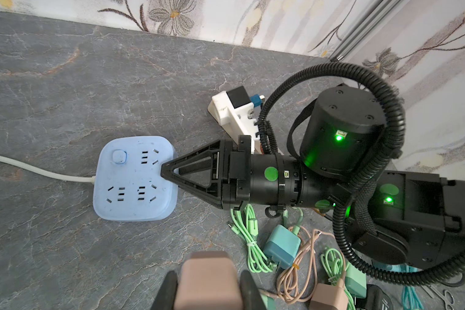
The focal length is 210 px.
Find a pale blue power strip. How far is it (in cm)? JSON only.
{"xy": [134, 179], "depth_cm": 25.1}
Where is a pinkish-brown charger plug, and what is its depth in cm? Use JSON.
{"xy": [208, 291], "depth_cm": 7.8}
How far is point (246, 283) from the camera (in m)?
0.084
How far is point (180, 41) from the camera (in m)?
0.454
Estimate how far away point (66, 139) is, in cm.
28.1
